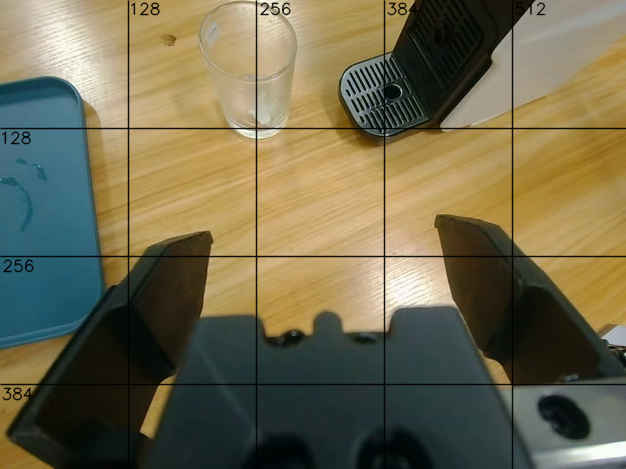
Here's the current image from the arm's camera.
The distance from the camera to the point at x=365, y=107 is 11.3 inches.
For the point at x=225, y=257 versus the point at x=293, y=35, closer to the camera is the point at x=293, y=35.
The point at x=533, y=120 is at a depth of 13.6 inches.
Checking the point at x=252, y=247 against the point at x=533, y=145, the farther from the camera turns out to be the point at x=533, y=145.
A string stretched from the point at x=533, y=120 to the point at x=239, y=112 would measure 13.5 inches.
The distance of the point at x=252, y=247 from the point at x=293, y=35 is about 6.9 inches.
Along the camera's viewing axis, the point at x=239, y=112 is 9.9 inches out.
